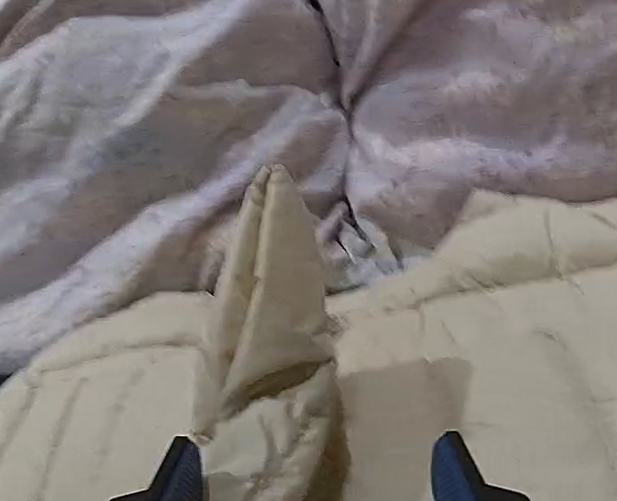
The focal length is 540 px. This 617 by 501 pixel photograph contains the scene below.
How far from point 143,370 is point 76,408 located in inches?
1.95

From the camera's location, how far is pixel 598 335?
0.20m

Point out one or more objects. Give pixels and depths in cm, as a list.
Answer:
- raised sleeve (272, 304): 12.6 cm

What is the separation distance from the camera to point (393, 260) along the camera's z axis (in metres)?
0.33

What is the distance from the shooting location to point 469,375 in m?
0.21

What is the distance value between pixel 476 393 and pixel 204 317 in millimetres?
172

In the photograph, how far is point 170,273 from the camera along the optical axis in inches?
14.29

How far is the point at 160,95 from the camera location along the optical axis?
1.101ft

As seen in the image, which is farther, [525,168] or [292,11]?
[292,11]

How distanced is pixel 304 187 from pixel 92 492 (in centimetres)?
22.9

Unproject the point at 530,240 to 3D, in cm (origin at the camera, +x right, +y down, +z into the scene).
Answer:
(11.0, -0.7, 25.0)

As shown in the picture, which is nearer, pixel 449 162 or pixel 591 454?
pixel 591 454

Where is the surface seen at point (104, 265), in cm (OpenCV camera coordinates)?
(-15.4, 0.9, 38.4)

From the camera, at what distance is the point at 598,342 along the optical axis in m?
0.20

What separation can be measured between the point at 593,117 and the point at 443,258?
0.373 ft

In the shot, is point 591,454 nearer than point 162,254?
Yes

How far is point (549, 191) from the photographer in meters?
0.27

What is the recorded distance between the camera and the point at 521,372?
20.0 cm
